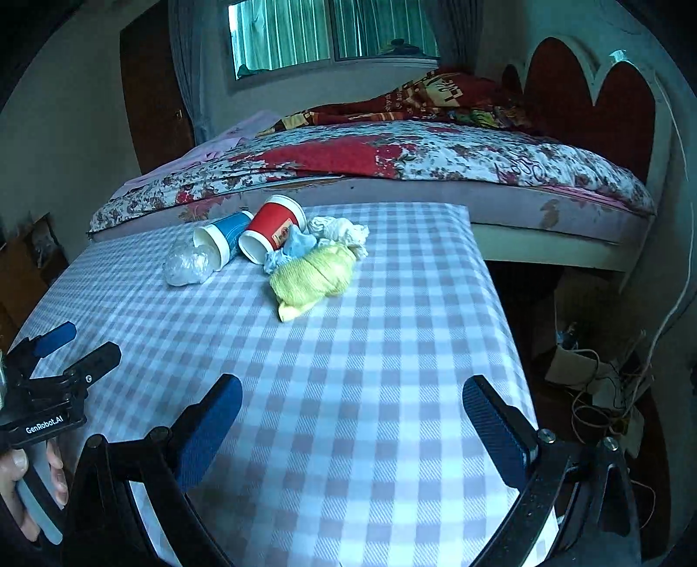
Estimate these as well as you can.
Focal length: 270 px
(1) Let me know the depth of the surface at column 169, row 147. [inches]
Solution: approx. 64.4 inches
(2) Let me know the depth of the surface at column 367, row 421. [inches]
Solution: approx. 6.8 inches
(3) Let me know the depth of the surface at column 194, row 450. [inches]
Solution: approx. 2.6 inches
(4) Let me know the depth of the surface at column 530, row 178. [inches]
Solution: approx. 16.6 inches
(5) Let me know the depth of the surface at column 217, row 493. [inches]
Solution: approx. 5.3 inches
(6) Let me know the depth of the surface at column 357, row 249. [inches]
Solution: approx. 11.9 inches
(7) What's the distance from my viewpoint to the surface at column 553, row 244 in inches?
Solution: approx. 20.2 inches
